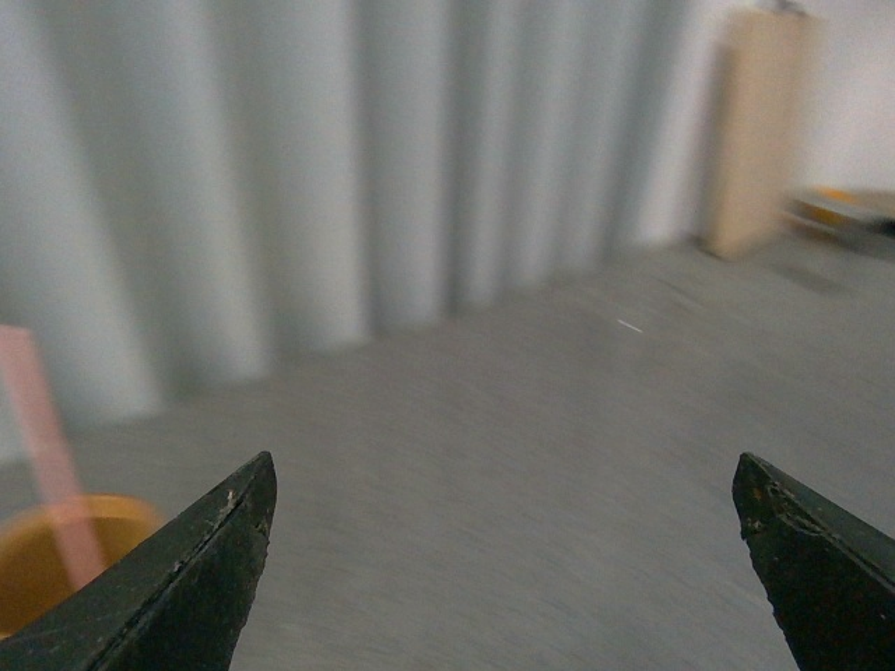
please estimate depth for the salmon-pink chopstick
About 29.5 cm.

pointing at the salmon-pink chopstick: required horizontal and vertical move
Left 20.6 cm, down 17.6 cm.

